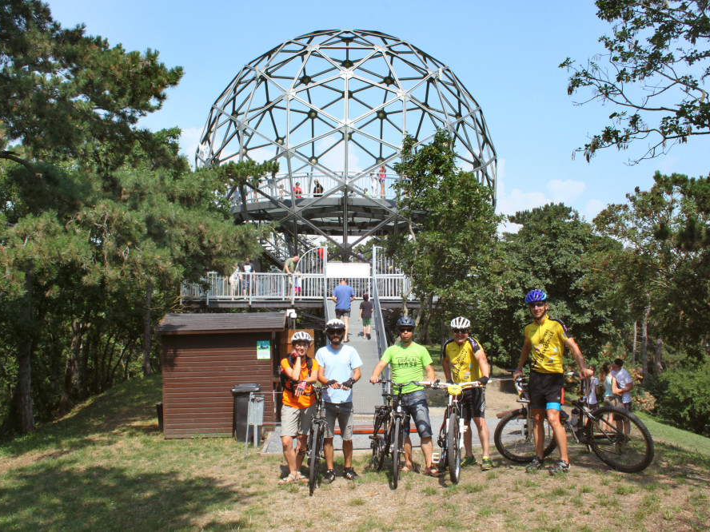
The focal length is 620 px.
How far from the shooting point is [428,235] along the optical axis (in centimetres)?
1567

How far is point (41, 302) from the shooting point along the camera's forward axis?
1568 cm

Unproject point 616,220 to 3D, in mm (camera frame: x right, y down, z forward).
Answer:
(6151, -1062, 14430)

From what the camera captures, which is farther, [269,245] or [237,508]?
[269,245]

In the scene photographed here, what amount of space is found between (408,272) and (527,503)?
36.8ft

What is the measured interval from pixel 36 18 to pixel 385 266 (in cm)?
1413

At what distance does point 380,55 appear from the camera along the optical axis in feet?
92.1

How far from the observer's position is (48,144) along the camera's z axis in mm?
9867

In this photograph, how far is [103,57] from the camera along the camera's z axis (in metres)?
11.0

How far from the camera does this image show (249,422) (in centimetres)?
971

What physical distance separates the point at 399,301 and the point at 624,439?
15.5 meters

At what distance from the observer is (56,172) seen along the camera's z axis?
36.2ft

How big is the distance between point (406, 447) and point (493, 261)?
9.72 meters

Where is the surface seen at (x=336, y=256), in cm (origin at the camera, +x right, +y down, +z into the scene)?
(-87, -43, 2878)

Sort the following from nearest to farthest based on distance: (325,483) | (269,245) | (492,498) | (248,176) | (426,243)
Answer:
(492,498), (325,483), (426,243), (248,176), (269,245)

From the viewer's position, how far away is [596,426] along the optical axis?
636 centimetres

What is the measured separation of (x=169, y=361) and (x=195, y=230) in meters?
3.40

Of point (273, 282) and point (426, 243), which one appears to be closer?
point (426, 243)

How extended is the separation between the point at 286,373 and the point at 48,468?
4943 millimetres

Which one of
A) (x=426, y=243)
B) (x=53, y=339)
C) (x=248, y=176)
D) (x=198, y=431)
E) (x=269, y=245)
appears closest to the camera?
(x=198, y=431)

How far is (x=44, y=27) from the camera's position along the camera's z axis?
1049 cm

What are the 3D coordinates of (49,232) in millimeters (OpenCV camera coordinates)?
(-5155, -561, 10601)
